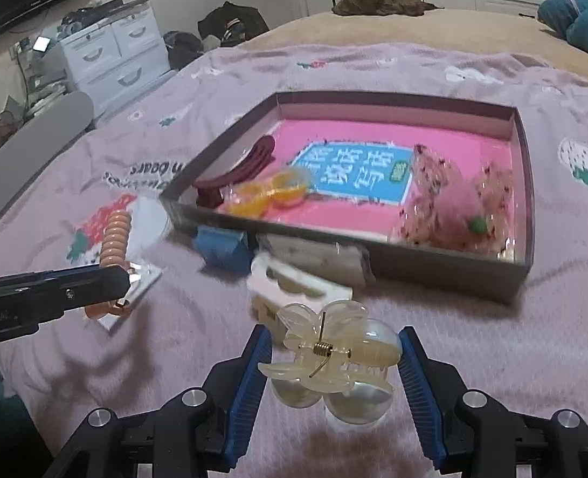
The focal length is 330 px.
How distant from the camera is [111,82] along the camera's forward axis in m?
1.249

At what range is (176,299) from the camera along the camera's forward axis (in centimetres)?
24.3

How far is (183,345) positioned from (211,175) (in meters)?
0.196

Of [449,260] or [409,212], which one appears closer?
[449,260]

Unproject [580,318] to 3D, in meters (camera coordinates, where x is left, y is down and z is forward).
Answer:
(-0.179, 0.049, 0.146)

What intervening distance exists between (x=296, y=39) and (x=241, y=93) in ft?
1.736

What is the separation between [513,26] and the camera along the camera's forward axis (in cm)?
84.5

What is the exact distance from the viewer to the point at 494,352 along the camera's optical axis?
0.155 metres

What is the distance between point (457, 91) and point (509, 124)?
0.120 meters

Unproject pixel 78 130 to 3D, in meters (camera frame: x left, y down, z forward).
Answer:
(0.911, -0.451, 1.114)

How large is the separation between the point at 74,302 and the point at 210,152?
23.9 cm

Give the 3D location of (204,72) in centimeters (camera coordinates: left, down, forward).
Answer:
(23.0, -40.9, 72.3)

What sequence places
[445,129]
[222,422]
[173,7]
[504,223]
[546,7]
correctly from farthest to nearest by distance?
[173,7]
[546,7]
[445,129]
[504,223]
[222,422]

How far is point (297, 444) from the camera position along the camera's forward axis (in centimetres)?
14.8

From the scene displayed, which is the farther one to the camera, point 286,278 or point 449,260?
point 286,278

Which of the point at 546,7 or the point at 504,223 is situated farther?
the point at 546,7

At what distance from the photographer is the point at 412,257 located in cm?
18.7

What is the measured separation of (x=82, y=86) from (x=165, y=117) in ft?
3.331

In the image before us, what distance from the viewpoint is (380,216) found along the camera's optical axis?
0.850 ft

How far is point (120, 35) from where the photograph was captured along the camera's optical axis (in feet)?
3.928

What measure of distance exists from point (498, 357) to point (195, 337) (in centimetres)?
19.4

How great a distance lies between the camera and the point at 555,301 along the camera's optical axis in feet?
0.533

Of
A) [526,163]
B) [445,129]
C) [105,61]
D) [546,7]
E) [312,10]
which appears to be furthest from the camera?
[312,10]
